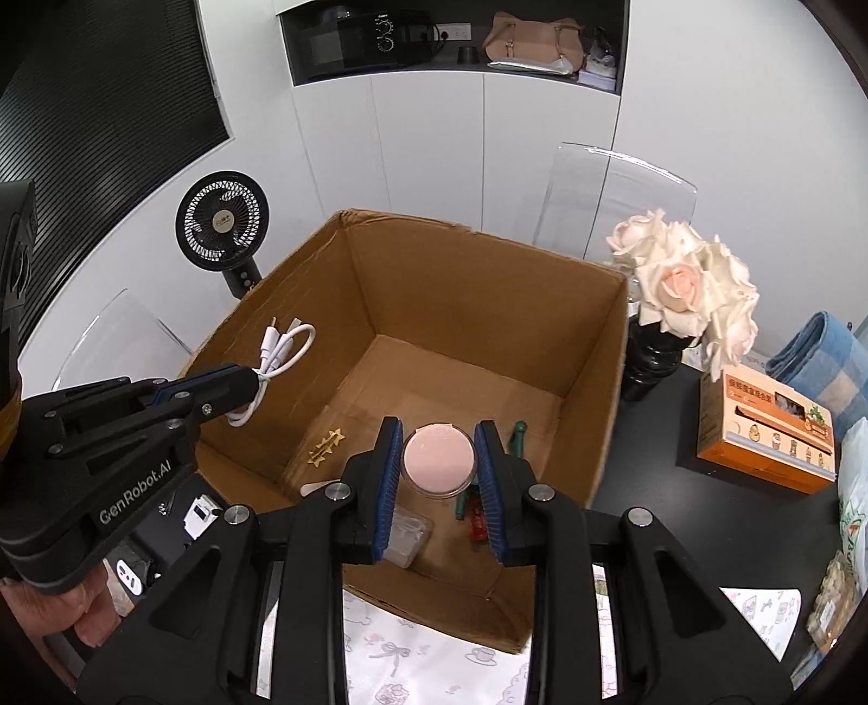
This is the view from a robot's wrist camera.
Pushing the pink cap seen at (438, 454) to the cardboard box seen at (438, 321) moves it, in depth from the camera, farther
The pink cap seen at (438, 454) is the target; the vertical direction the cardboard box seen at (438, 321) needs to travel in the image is down.
